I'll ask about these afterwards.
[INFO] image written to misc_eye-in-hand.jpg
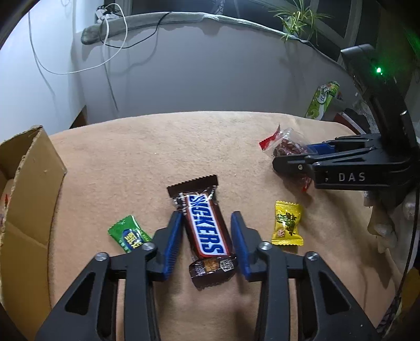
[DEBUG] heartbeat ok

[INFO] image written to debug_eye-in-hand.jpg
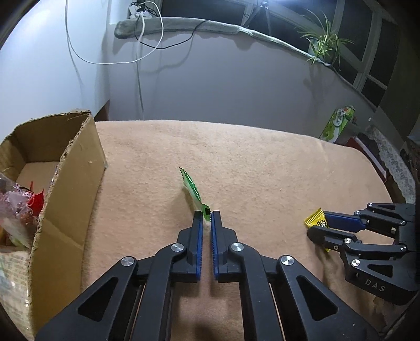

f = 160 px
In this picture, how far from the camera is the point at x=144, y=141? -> About 0.185 metres.
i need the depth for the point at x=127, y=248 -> About 0.104 metres.
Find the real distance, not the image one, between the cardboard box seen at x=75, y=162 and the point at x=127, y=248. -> About 0.075 metres.
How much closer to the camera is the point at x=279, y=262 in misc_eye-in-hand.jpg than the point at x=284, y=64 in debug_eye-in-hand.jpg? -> 0.423 metres.
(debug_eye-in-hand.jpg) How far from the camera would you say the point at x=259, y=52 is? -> About 0.451 metres.
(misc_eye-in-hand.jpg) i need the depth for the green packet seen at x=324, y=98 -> About 0.612 metres.
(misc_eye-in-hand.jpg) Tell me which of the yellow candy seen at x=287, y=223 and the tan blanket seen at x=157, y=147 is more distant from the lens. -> The tan blanket.
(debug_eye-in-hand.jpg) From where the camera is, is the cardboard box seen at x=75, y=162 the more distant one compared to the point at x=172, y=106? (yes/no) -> No.
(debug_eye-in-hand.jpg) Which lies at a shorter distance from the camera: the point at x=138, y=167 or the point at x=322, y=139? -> The point at x=138, y=167.
